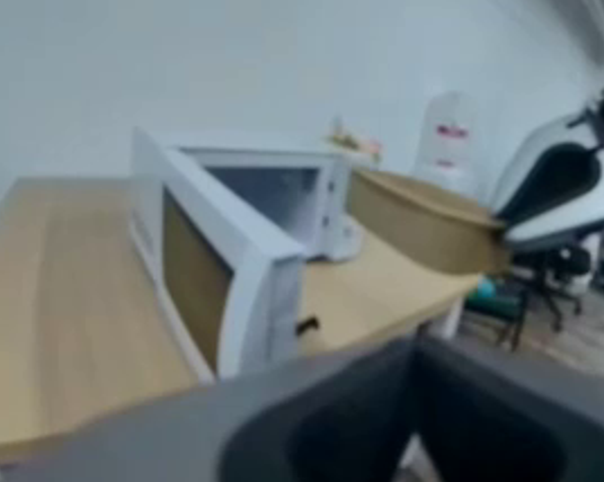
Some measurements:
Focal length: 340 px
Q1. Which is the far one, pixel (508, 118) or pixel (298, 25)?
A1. pixel (508, 118)

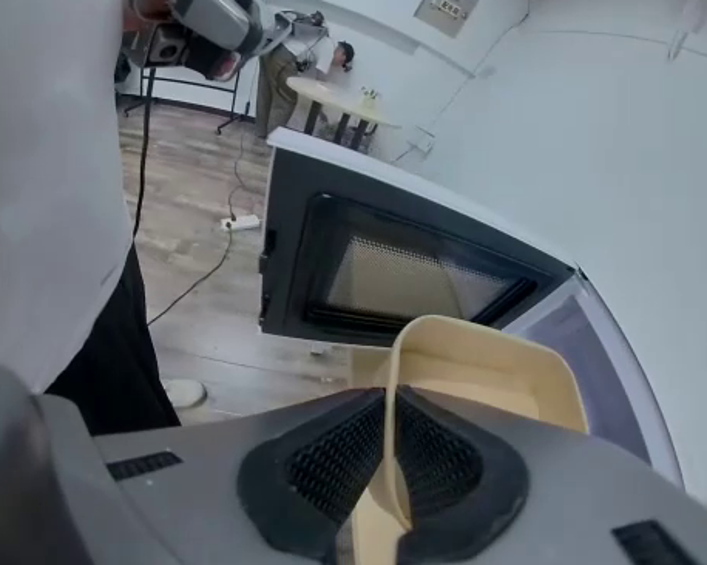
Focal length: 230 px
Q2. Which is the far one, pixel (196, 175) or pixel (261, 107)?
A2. pixel (261, 107)

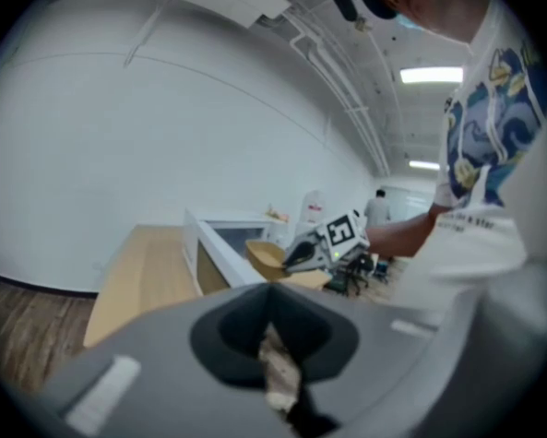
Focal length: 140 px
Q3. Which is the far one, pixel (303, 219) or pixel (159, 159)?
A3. pixel (303, 219)

